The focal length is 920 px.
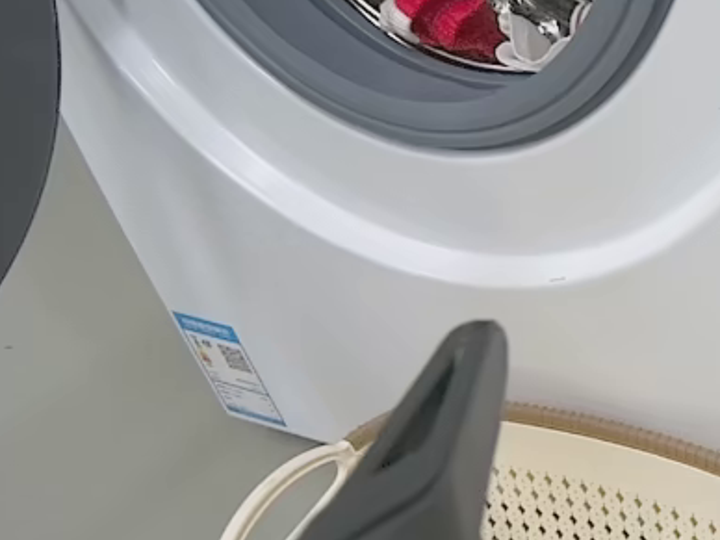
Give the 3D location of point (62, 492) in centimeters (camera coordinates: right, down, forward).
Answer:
(-24.6, 19.3, 90.2)

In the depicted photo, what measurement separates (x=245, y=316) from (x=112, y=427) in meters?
0.290

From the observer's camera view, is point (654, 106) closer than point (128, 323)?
Yes

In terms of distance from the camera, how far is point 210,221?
685mm

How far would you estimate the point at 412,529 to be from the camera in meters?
0.081

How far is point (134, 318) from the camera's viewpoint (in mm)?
1119

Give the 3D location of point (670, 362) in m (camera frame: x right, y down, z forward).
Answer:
(0.166, 0.052, 0.485)

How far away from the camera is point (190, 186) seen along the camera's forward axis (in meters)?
0.673

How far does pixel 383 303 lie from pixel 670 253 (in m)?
0.227

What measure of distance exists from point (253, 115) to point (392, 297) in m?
0.141

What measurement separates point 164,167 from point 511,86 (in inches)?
11.15

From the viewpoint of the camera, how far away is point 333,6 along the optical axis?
59.2cm

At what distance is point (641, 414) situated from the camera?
529mm

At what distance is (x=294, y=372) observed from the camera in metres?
0.746

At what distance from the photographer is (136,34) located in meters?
0.636

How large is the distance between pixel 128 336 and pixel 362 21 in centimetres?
59.3

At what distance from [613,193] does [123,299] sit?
79.8 cm

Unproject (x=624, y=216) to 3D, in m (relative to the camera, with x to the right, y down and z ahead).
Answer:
(0.134, -0.029, 0.467)

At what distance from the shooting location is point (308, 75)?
567 millimetres
